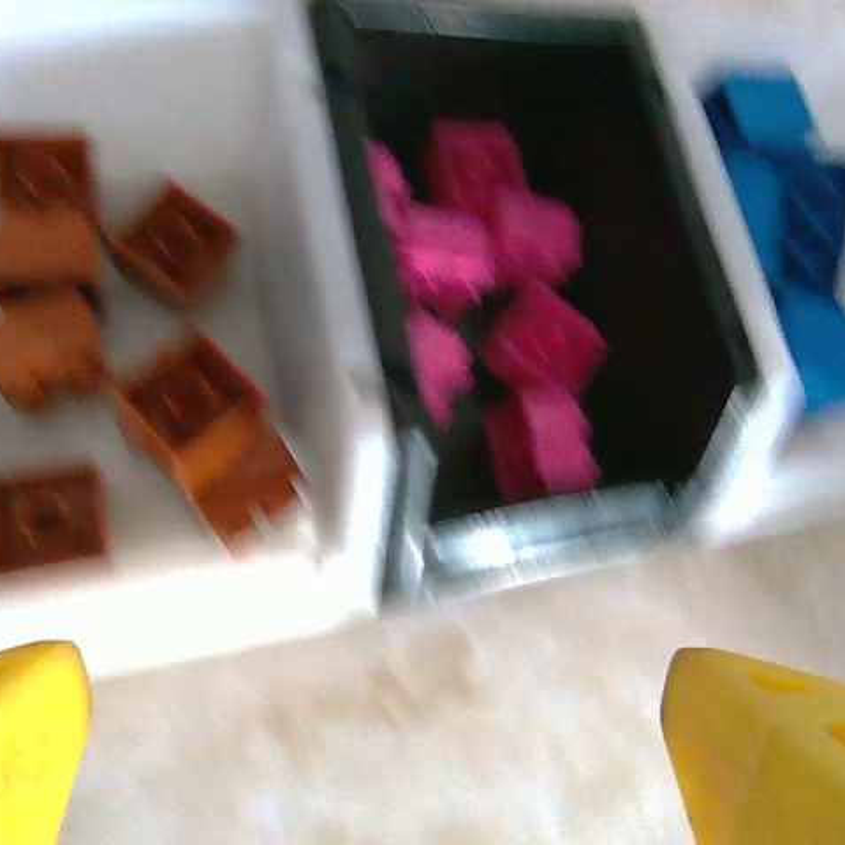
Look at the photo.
Which way, left or right, should the blue lego located at column 830, row 344 be dragged across the image to reach the pink brick located at column 474, row 162? Return JSON.
Answer:
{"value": "left"}
Would reaching the pink lego located at column 541, row 344 require the gripper fingertips to move farther than 27 cm in a straight line? Return JSON.
Answer:
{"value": false}
camera fixed. does the white tray located at column 196, row 95 move left or right to get centred horizontally? Return JSON.
Answer:
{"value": "right"}
To head to the pink lego located at column 541, row 344, should the pink brick located at column 474, row 162 move down or up in the image? Return JSON.
Answer:
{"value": "down"}
Image question: is the white tray located at column 196, row 95 up or down from the blue lego located at column 830, row 344? Return JSON.
Answer:
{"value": "up"}
